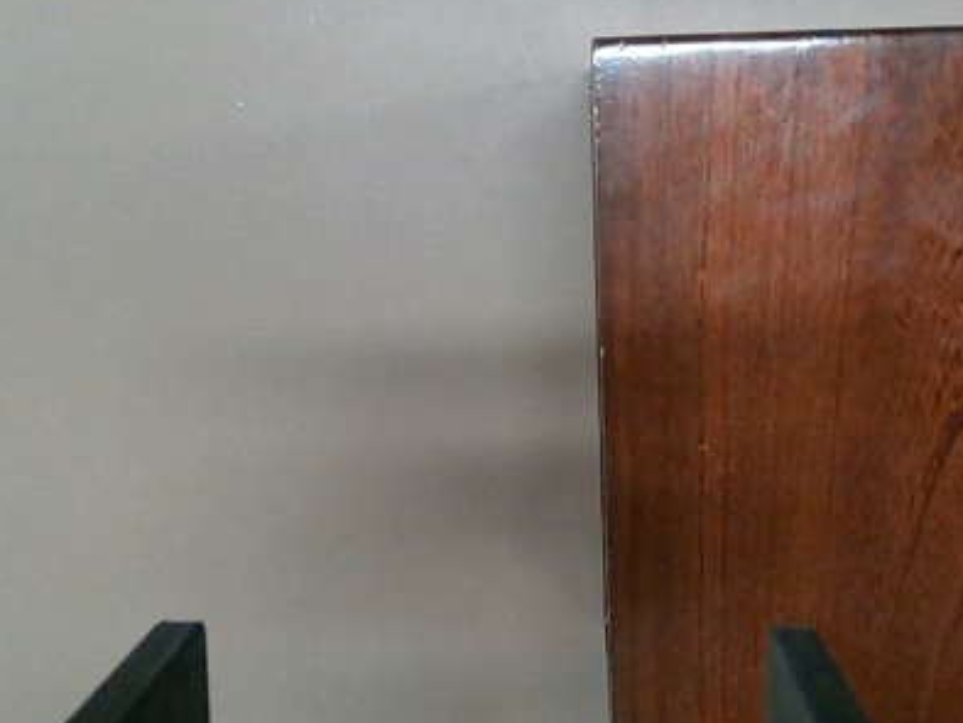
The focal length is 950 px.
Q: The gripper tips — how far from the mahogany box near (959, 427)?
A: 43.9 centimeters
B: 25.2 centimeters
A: B: 25.2 centimeters
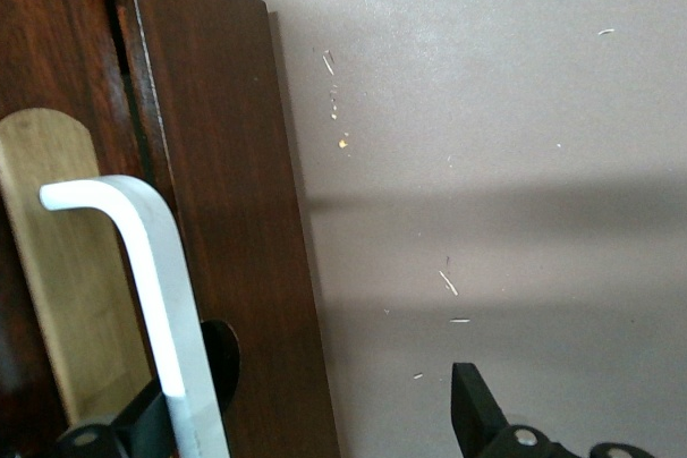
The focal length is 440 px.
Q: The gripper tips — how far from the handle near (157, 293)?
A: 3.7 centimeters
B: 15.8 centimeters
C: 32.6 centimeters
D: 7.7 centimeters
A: D: 7.7 centimeters
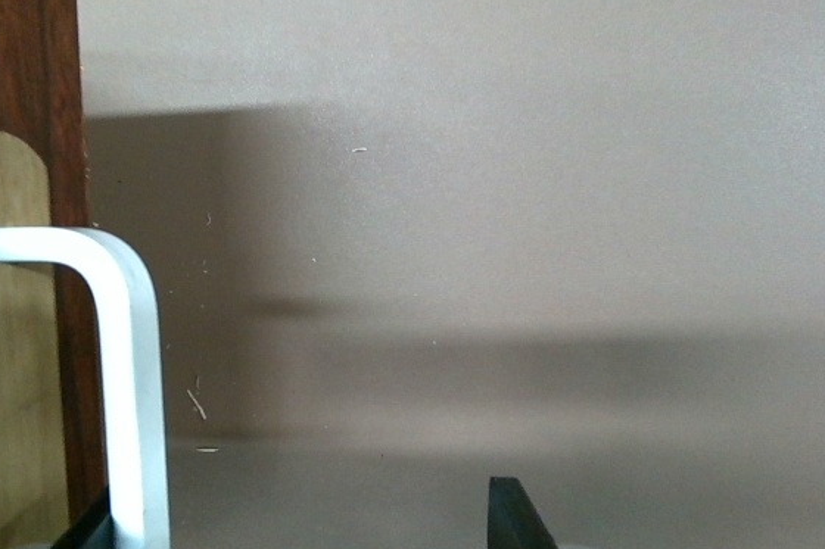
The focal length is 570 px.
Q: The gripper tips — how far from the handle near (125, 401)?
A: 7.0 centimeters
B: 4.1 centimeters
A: A: 7.0 centimeters
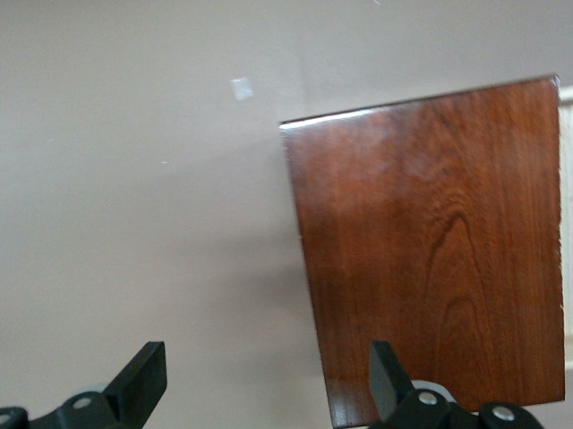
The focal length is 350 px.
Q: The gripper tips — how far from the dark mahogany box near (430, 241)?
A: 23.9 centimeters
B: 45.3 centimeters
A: A: 23.9 centimeters
